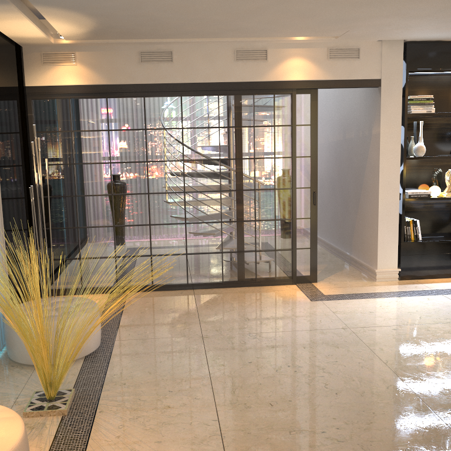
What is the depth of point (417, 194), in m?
5.901
